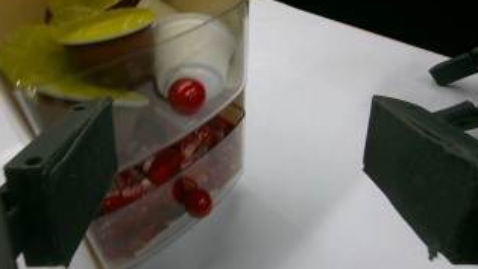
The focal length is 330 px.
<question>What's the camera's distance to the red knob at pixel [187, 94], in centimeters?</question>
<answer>Its depth is about 14.4 cm.</answer>
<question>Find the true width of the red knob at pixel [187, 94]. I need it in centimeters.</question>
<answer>Maybe 1.5 cm.</answer>
